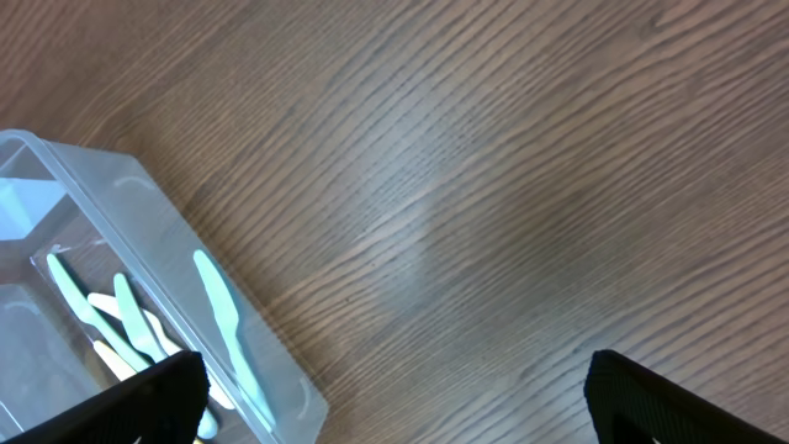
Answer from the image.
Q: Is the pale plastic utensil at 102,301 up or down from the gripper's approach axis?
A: Down
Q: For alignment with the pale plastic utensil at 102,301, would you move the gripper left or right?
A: Left
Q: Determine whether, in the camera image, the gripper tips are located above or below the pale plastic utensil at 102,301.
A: Below
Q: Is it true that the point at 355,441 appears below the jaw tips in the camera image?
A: Yes
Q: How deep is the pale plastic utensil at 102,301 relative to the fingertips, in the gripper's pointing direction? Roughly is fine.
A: About 9 inches
